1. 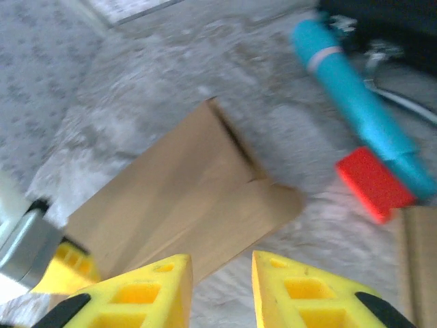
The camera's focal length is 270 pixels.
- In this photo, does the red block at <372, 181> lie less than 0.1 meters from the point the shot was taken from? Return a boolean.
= false
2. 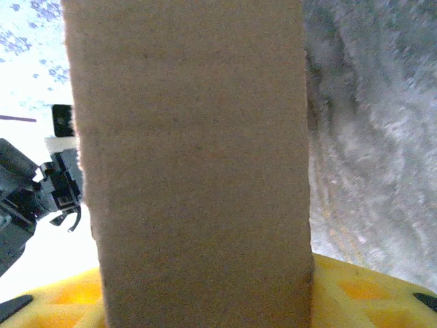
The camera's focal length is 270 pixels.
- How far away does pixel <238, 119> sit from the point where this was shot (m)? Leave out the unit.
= 0.062
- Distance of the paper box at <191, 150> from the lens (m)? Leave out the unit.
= 0.061
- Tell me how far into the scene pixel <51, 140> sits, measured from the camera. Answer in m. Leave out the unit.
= 0.328
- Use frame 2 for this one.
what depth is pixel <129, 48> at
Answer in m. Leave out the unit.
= 0.055
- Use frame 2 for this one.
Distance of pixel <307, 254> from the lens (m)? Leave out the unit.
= 0.069
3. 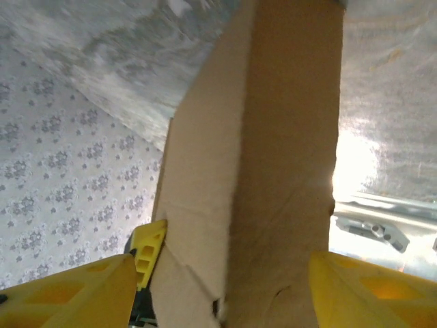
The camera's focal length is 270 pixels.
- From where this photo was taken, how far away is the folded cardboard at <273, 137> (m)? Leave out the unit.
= 0.114
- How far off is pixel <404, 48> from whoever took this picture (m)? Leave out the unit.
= 0.142
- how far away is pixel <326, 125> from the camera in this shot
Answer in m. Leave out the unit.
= 0.127
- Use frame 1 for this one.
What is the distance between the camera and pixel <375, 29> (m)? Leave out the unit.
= 0.255
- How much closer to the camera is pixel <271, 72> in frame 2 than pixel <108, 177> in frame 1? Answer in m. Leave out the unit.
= 0.403
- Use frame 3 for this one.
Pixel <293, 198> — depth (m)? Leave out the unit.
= 0.116
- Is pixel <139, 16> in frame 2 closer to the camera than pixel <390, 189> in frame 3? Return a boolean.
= true
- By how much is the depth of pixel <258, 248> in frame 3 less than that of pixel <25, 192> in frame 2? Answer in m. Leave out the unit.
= 0.248
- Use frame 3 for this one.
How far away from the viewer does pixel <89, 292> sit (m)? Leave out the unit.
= 0.065
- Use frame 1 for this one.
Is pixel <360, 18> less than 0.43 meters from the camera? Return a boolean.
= true
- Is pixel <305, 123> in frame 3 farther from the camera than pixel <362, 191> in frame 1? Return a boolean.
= false
